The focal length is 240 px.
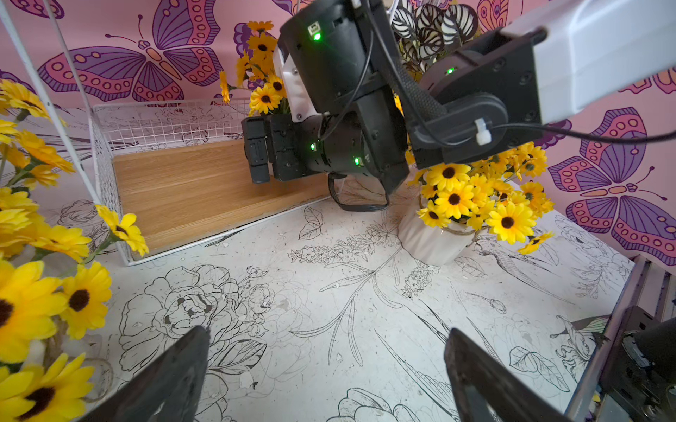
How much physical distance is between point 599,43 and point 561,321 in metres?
0.35

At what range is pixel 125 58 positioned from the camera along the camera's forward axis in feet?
1.46

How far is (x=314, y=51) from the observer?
145 mm

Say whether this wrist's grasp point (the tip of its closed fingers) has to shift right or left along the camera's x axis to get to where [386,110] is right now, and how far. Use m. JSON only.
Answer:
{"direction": "right", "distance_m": 0.041}

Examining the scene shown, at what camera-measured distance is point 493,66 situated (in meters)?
0.13

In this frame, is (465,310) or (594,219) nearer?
(465,310)

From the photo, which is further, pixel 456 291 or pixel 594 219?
pixel 594 219

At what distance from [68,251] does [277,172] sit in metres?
0.16

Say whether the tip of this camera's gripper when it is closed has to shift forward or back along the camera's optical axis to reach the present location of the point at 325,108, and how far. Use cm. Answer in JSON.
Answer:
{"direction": "forward", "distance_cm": 7.2}

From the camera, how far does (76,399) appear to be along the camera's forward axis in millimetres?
117

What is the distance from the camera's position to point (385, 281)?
307 mm

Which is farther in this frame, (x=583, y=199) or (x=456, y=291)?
(x=583, y=199)

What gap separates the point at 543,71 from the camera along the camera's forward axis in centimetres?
12.7

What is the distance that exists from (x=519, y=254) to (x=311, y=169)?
15.31 inches

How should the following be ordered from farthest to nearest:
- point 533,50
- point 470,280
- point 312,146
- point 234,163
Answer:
1. point 234,163
2. point 470,280
3. point 312,146
4. point 533,50

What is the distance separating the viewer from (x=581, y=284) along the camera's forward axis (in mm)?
380

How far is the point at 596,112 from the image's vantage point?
1.596 ft

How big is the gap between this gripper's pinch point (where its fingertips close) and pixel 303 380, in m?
0.16

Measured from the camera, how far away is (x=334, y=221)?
36.7cm

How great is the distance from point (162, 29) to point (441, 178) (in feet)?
1.82

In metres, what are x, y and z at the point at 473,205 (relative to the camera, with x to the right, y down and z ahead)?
(0.152, 0.000, 0.245)

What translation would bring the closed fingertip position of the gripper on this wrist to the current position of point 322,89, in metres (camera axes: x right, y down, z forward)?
(-0.003, -0.124, 0.063)

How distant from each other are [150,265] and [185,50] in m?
0.43

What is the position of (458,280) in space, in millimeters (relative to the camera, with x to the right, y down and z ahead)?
(186, 99, 334)

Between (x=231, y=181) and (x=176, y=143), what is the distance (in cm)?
15.5

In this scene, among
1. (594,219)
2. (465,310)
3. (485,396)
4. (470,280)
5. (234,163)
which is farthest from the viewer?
(594,219)

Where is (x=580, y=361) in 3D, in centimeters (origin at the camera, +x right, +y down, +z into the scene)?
(30.5, 17.6, 28.5)
